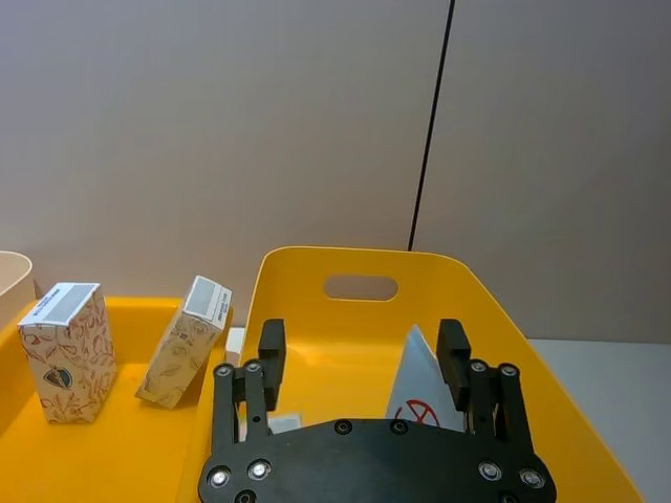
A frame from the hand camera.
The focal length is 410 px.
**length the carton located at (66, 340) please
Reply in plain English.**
I make the carton located at (66, 340) about 11.2 centimetres.

